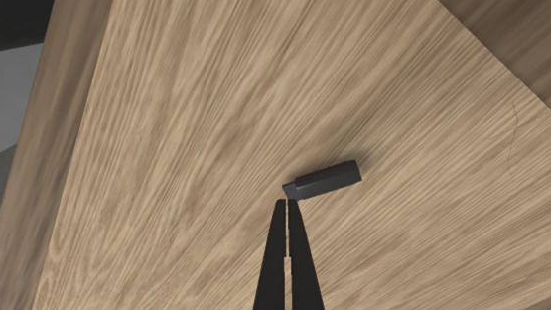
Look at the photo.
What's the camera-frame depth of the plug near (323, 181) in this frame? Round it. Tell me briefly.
It's roughly 16 centimeters from the lens.
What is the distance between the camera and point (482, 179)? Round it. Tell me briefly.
The camera is 16 centimeters from point (482, 179).
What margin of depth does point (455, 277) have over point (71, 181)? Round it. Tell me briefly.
Around 4 centimeters, I think.
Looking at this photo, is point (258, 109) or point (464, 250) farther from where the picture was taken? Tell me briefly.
Point (464, 250) is more distant.
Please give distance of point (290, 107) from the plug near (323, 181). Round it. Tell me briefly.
The distance is about 5 centimeters.
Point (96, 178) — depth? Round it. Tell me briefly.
Around 17 centimeters.
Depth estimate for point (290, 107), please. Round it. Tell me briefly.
It's about 14 centimeters away.
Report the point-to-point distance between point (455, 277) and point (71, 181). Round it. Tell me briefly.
Roughly 30 centimeters.
